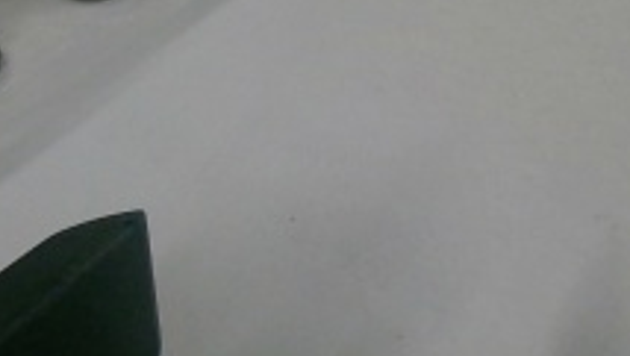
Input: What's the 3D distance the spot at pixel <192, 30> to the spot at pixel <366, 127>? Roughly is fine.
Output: 67 millimetres.
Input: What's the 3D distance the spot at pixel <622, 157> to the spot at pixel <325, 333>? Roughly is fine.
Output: 100 millimetres.
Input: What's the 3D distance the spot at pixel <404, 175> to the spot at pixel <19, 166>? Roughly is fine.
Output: 99 millimetres.
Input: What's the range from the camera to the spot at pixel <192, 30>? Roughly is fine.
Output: 208 millimetres.
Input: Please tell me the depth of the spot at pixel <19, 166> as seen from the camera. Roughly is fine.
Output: 174 millimetres.
